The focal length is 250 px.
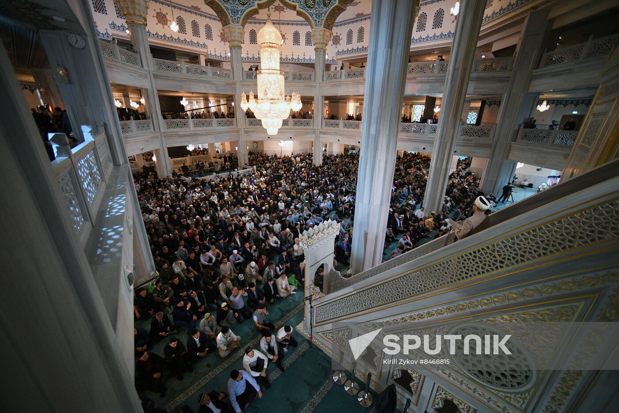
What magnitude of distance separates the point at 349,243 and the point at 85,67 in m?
6.22

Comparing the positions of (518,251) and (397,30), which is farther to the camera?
(397,30)

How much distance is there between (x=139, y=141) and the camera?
381 inches

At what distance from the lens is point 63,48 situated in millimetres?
3643

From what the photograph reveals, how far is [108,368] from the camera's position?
3.90 ft

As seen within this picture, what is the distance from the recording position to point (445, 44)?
42.9 feet

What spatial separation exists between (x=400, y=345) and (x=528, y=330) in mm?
1319

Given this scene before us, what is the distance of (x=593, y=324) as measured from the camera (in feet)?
5.21

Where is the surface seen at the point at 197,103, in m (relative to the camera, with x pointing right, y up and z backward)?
(-8.24, 7.54, -18.16)

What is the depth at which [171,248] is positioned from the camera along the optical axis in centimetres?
631

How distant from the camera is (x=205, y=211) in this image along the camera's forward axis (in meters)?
7.91

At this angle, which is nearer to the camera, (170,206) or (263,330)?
(263,330)

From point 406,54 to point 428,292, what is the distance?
419 centimetres

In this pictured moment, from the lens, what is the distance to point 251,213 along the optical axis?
782 centimetres

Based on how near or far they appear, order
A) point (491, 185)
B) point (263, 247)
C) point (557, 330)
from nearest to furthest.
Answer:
point (557, 330)
point (263, 247)
point (491, 185)

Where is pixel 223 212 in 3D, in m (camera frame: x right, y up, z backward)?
(-2.64, -0.19, -7.62)

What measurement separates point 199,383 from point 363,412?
2322mm

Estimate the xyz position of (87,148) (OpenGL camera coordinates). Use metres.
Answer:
(-2.53, 0.67, -2.82)

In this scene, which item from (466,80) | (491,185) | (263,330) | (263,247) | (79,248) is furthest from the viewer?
(491,185)

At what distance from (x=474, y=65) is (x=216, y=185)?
36.4 ft

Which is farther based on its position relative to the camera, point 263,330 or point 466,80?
point 466,80

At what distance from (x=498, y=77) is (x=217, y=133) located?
12.4 m

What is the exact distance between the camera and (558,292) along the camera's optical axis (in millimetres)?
1672
